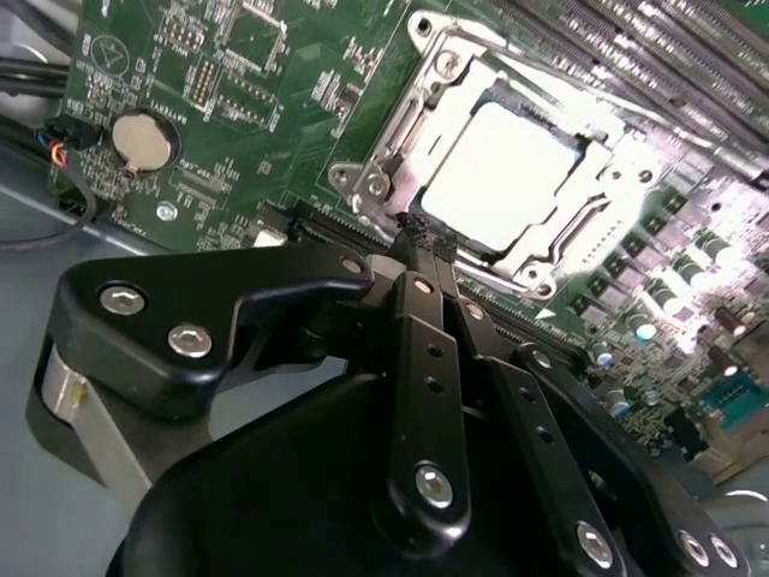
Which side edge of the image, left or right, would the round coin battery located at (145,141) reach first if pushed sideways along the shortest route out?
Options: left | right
left
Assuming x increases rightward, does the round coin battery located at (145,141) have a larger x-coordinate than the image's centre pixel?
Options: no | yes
no
